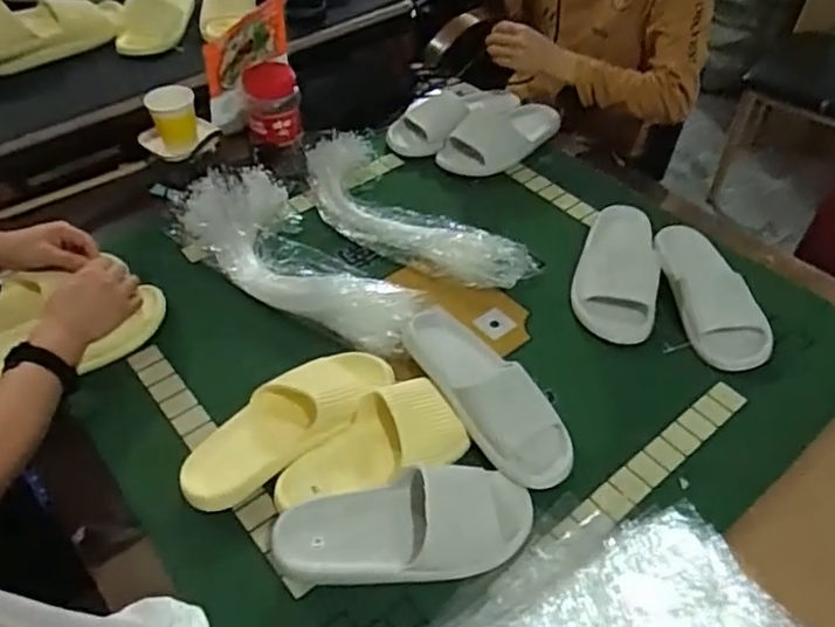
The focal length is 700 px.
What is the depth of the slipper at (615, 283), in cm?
99.3
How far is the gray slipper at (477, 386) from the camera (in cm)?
82.4
